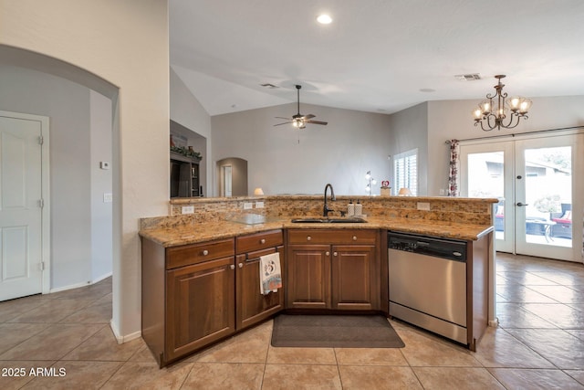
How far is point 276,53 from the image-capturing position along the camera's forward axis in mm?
3746

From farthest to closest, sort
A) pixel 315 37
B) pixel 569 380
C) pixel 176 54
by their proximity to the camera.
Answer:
pixel 176 54
pixel 315 37
pixel 569 380

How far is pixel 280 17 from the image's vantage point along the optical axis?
2.85 meters

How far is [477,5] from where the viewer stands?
8.27 feet

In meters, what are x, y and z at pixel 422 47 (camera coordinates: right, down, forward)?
(1.65, -1.87, 3.36)

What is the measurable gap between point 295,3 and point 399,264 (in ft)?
8.73

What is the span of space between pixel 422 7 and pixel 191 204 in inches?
116

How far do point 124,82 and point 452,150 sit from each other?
5.46 meters

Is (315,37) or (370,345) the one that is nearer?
(370,345)

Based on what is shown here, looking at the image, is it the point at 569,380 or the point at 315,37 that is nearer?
the point at 569,380

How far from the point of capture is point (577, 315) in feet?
8.24

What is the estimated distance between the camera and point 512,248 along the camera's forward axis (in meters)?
4.88

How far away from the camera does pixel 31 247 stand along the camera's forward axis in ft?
9.82

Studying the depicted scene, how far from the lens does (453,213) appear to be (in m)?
2.51

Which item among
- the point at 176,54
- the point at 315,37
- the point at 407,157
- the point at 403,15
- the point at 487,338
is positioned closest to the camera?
the point at 487,338

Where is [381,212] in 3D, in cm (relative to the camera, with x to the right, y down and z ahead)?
(103, 20, 303)

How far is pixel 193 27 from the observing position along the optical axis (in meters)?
3.15

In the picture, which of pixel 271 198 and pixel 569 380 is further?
pixel 271 198

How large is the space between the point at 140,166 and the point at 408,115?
5.88m

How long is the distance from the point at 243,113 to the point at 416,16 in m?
4.95

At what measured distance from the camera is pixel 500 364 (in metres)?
1.82

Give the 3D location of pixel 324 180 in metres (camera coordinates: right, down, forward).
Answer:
(0.83, -0.38, 6.83)

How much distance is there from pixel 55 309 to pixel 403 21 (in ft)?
15.4
